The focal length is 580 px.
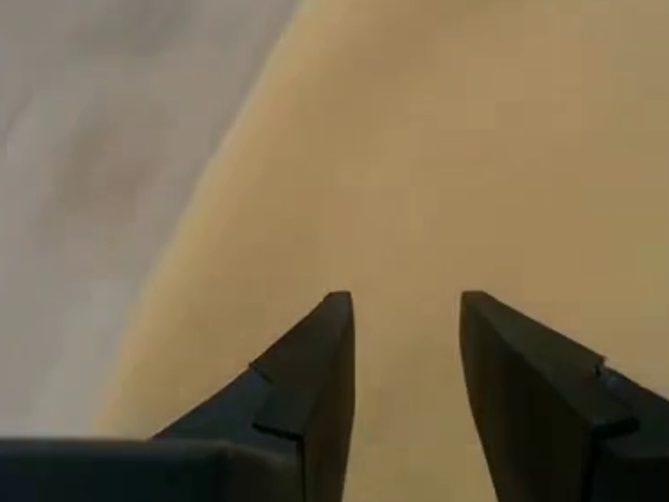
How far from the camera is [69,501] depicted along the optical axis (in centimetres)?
3.8

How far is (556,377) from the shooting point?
7.2 cm

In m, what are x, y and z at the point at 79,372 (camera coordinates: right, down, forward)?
(-0.064, 0.031, 0.151)

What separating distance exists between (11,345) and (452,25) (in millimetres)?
156

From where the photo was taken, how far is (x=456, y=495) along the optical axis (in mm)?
136

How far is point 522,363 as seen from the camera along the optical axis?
3.11 inches

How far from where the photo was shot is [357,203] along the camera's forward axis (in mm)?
158

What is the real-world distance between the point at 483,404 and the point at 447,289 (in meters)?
0.052

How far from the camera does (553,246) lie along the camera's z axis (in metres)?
0.153

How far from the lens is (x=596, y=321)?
148mm

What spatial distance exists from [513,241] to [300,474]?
0.107 meters

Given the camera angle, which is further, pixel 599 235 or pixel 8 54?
pixel 8 54

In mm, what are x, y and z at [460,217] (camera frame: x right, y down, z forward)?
(34, -9, 156)

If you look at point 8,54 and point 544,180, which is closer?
point 544,180

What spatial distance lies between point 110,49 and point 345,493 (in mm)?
151

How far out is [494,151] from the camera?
0.532ft

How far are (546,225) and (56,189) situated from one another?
0.139m

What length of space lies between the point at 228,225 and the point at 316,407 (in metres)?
0.097

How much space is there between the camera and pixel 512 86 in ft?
0.557

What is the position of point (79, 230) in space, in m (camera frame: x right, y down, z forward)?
(-0.071, -0.006, 0.165)

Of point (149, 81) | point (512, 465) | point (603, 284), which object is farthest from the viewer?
point (149, 81)

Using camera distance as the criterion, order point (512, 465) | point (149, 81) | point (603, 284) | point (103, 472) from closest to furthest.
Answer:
point (103, 472), point (512, 465), point (603, 284), point (149, 81)

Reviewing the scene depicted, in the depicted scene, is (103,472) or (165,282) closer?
(103,472)
